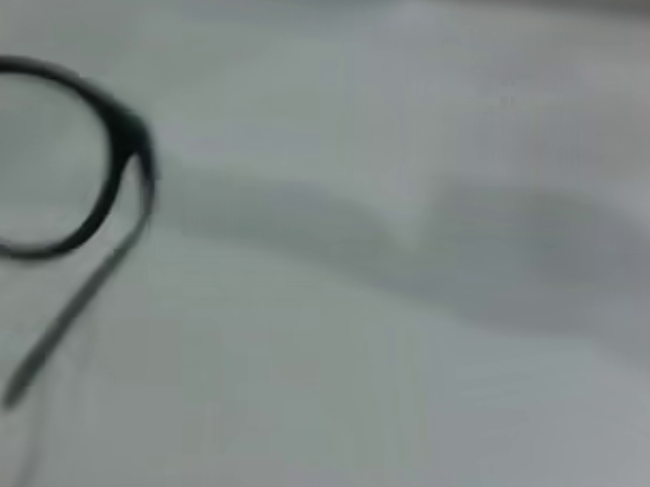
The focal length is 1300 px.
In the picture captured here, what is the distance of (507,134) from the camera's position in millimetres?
610

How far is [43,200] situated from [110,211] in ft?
0.101

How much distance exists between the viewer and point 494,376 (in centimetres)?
41.8

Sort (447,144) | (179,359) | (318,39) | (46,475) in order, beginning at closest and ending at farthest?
1. (46,475)
2. (179,359)
3. (447,144)
4. (318,39)

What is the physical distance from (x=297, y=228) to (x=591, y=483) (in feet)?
0.550

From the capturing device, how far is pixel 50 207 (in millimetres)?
493

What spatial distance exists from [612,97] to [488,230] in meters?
0.184

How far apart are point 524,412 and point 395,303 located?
0.070 metres

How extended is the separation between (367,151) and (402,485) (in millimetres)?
242

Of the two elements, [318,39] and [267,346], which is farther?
[318,39]

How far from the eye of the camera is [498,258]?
49.5 cm

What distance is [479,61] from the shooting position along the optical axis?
0.703m

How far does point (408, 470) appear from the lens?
1.207 ft

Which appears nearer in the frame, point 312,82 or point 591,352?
point 591,352

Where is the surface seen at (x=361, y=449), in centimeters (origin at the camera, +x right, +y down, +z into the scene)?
(1.0, 5.9, 37.5)

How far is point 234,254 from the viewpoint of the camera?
0.475 metres

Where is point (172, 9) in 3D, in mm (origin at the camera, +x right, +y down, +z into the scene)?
(-86, -132, 737)

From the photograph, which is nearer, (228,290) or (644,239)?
(228,290)

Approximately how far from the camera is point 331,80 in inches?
25.78

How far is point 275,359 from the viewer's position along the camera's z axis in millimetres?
412

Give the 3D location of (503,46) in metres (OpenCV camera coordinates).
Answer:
(0.095, -0.106, 0.730)

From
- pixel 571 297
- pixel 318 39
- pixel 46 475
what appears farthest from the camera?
pixel 318 39

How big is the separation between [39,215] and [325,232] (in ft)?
0.356
